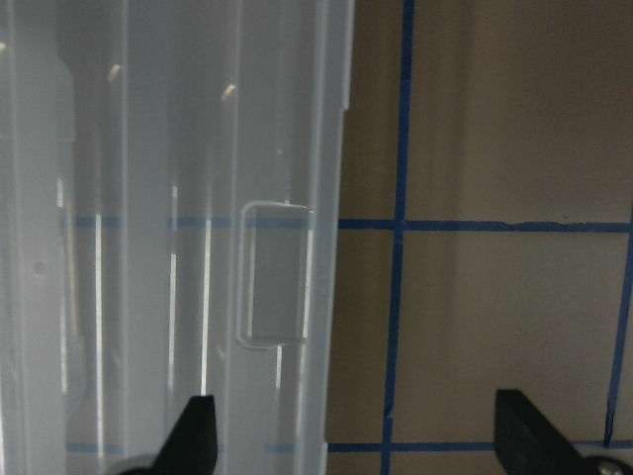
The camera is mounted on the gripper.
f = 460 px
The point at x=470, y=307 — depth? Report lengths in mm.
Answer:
455 millimetres or so.
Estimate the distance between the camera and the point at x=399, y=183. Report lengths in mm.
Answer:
434 millimetres or so.
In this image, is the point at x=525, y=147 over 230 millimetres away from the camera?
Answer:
yes
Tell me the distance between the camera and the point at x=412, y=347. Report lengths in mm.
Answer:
460 millimetres, roughly.
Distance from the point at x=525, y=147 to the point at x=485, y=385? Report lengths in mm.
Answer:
Somewhere around 240 millimetres.
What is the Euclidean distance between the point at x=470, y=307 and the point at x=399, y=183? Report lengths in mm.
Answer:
About 143 millimetres apart.
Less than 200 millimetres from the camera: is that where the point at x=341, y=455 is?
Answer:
no
